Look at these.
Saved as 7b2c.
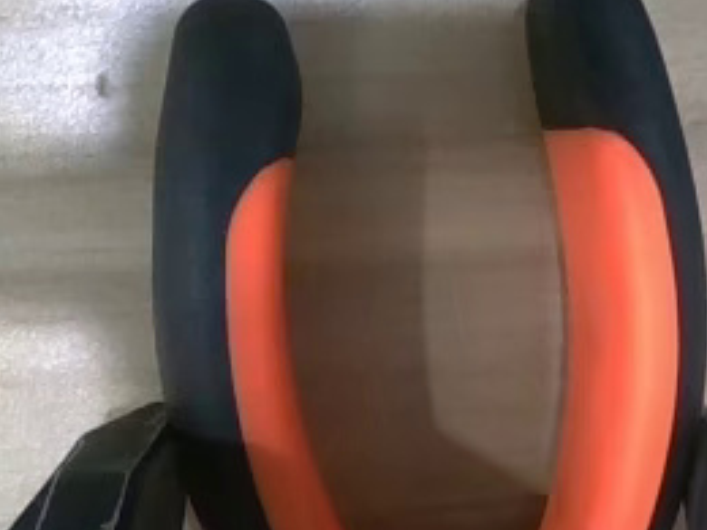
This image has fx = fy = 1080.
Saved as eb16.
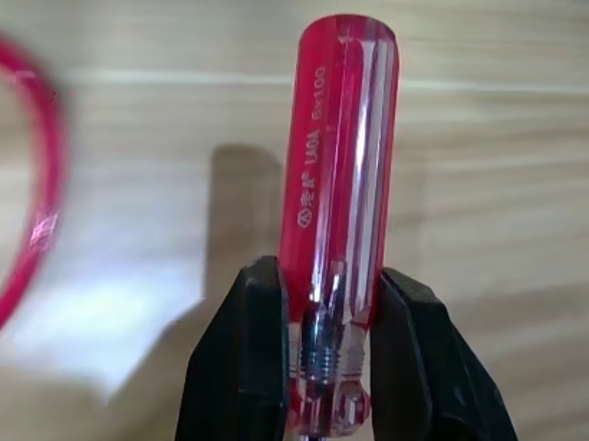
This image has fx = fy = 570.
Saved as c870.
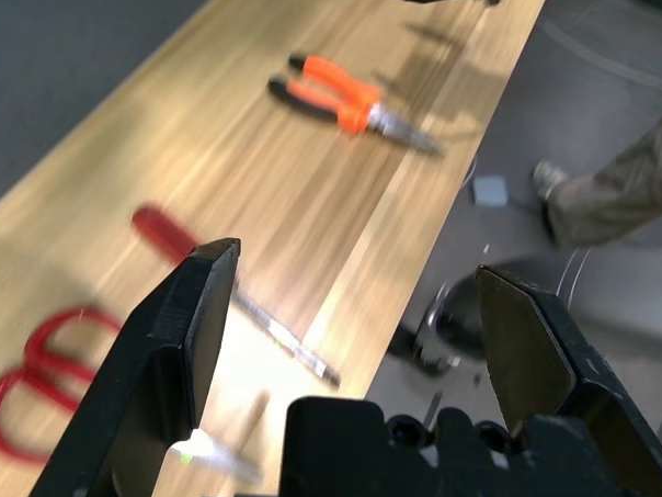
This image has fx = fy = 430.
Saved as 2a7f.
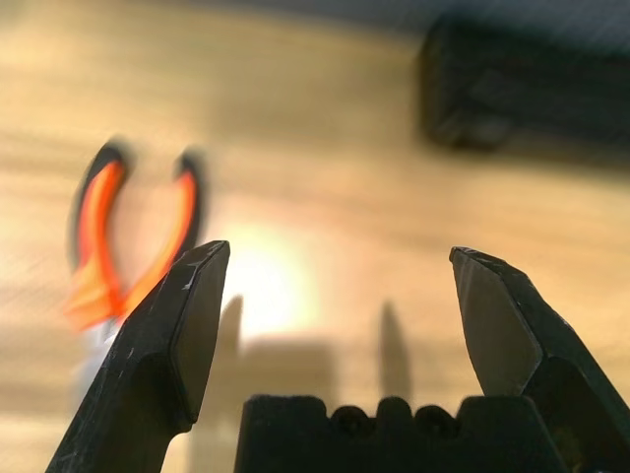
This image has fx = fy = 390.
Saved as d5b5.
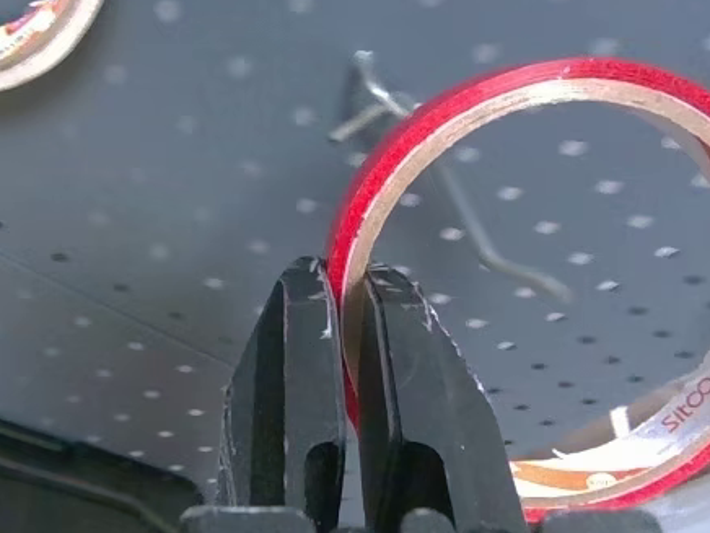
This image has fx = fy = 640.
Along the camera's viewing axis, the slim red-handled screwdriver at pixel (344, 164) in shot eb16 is 11 centimeters out.
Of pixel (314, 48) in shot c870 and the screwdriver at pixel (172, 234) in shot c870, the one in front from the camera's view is the screwdriver at pixel (172, 234) in shot c870.
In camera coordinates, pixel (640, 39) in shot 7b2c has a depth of 11 centimeters.
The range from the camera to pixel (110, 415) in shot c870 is 7 centimeters.
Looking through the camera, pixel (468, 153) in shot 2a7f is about 25 centimeters away.
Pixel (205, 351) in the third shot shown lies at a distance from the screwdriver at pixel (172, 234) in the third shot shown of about 22 centimeters.
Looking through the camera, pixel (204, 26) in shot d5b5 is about 18 centimeters away.
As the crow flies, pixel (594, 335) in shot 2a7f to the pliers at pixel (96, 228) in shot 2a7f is 28 centimeters.
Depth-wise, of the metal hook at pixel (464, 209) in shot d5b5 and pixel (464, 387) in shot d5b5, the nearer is pixel (464, 387) in shot d5b5.
